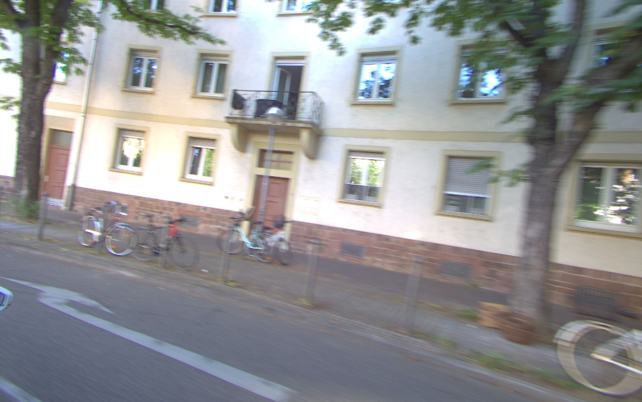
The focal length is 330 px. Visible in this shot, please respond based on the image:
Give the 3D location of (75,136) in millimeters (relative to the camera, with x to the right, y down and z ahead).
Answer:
(-9705, -2767, 12976)

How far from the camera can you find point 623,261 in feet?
23.8

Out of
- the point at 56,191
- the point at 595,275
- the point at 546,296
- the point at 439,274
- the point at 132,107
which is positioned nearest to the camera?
the point at 546,296

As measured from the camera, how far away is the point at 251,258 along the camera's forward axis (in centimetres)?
852

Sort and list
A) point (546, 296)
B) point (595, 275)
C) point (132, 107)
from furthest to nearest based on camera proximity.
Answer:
1. point (132, 107)
2. point (595, 275)
3. point (546, 296)

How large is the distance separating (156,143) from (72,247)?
6.23 metres

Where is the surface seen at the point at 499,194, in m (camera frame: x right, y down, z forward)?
(4.64, -0.38, 8.62)

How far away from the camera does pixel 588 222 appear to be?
7.79 m

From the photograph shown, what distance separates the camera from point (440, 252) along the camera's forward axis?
359 inches

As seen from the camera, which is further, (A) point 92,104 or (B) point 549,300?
(A) point 92,104

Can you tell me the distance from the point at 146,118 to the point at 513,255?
13.1 m

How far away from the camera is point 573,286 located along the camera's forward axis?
7.63 meters

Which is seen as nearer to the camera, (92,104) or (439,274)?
(439,274)

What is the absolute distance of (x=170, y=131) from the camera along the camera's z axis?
490 inches

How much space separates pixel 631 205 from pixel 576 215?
1.16 metres

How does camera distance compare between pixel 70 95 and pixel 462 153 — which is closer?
pixel 462 153

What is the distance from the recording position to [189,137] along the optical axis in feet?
40.5

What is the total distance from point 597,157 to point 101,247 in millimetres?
11203

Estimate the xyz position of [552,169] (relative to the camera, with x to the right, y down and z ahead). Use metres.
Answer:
(3.57, -0.60, 5.11)

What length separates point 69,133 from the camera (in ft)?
45.2

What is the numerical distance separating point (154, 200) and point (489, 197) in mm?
11361

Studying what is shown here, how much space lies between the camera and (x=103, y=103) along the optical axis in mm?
12934

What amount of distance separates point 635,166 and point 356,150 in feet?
22.0
